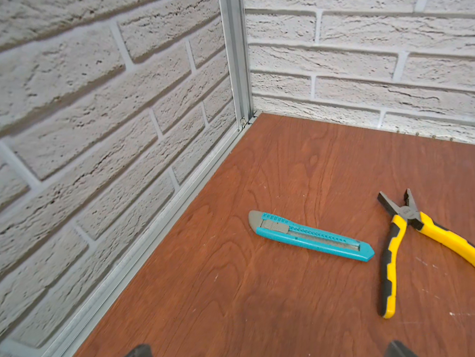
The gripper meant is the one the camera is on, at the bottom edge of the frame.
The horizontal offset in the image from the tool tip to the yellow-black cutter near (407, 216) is 17 cm right.
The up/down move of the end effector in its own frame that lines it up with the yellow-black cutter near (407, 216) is 5 cm down.
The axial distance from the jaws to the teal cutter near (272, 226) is 20 cm.
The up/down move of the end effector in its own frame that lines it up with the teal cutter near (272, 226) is 7 cm down.
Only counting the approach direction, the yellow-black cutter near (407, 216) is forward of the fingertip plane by 21 cm.
